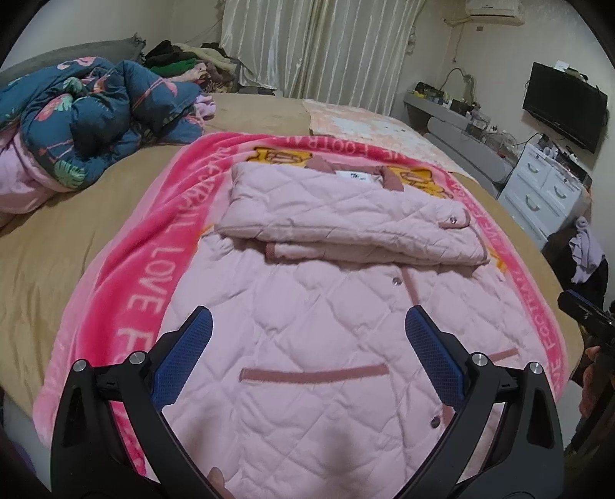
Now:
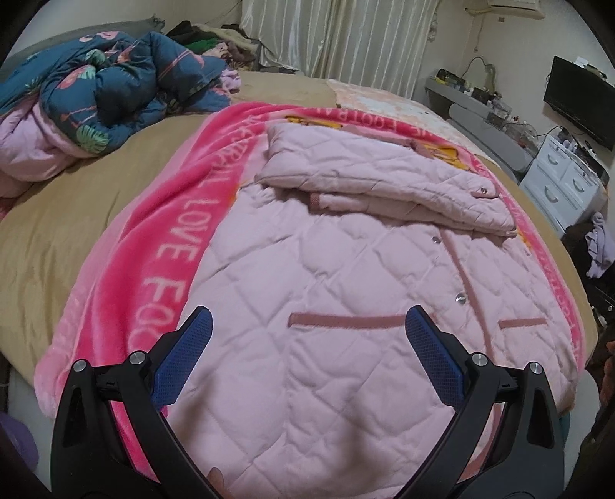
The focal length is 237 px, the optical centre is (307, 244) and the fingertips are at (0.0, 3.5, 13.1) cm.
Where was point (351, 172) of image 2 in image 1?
[306, 220]
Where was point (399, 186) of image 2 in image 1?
[356, 231]
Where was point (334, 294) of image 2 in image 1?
[283, 350]
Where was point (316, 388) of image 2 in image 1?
[264, 435]
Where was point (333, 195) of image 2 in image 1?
[288, 245]
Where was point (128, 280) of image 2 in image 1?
[105, 330]
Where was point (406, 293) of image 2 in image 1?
[357, 344]
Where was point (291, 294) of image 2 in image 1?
[243, 350]
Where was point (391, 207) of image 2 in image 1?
[348, 252]
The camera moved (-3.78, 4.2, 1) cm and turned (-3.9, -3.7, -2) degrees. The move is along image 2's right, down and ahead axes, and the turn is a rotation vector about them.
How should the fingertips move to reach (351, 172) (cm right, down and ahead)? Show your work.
Same point in image 1: (306, 220)
Lens distortion: too large to triangulate
Depth ≈ 29.7 cm
Right of the camera ≈ 5.8 cm
Down from the camera ≈ -9.4 cm
Offset = (right, down, depth) - fingertips = (5.8, -9.4, 29.7) - (0.0, 3.5, 13.1) = (5.8, -12.9, 16.6) cm
Would the fingertips close on that exact spot? no
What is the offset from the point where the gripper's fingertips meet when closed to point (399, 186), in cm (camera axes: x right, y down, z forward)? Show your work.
Same point in image 1: (356, 231)
Lens distortion: too large to triangulate
Depth ≈ 29.1 cm
Right of the camera ≈ 12.3 cm
Down from the camera ≈ -7.7 cm
Offset = (right, down, depth) - fingertips = (12.3, -7.7, 29.1) - (0.0, 3.5, 13.1) = (12.3, -11.2, 16.0) cm
Would the fingertips close on that exact spot? no
